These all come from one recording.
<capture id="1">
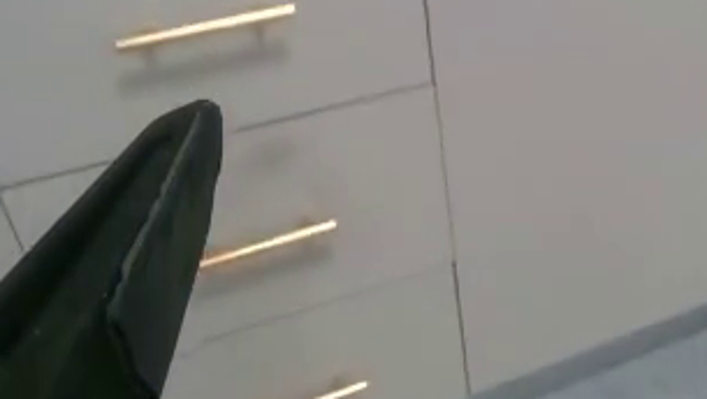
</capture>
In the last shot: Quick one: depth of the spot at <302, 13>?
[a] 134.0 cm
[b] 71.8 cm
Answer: [b] 71.8 cm
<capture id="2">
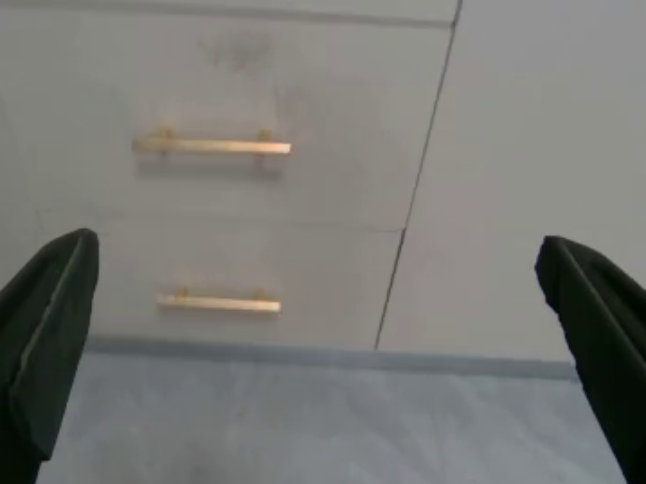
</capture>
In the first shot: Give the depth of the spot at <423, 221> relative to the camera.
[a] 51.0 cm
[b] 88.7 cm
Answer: [b] 88.7 cm
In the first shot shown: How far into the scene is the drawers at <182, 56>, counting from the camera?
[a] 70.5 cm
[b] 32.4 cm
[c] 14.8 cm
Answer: [a] 70.5 cm
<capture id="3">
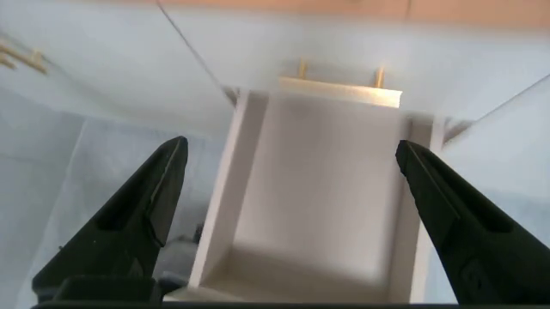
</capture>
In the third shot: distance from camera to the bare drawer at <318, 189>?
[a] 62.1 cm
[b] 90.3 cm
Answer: [a] 62.1 cm
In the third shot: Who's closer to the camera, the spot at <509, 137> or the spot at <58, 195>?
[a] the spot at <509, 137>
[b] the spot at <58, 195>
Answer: [a] the spot at <509, 137>
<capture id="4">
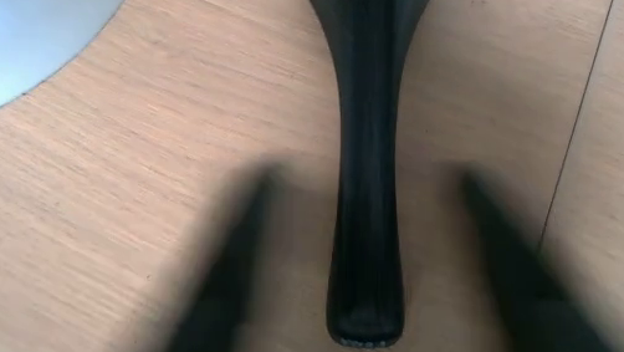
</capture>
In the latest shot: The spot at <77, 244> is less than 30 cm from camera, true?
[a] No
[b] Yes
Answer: [b] Yes
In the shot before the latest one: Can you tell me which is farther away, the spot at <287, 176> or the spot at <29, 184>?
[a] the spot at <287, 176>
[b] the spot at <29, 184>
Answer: [b] the spot at <29, 184>
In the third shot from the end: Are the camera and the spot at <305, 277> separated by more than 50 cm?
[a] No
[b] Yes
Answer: [b] Yes
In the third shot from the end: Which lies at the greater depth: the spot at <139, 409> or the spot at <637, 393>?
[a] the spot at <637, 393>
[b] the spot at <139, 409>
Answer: [b] the spot at <139, 409>
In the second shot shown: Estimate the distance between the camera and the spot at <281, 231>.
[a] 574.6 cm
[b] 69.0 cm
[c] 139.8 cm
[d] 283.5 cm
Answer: [b] 69.0 cm
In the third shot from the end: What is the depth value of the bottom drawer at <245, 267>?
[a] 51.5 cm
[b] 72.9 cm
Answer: [b] 72.9 cm
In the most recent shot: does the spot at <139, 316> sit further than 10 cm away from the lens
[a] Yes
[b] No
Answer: [a] Yes
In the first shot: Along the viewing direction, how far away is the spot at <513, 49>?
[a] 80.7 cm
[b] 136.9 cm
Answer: [a] 80.7 cm
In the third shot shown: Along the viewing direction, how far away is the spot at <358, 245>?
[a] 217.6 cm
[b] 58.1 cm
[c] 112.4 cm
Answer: [b] 58.1 cm
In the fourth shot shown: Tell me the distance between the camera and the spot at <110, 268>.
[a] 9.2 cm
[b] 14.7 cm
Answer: [b] 14.7 cm
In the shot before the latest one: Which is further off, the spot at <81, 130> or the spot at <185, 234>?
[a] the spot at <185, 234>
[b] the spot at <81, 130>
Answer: [b] the spot at <81, 130>
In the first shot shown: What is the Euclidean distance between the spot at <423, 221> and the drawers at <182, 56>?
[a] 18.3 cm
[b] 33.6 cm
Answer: [b] 33.6 cm
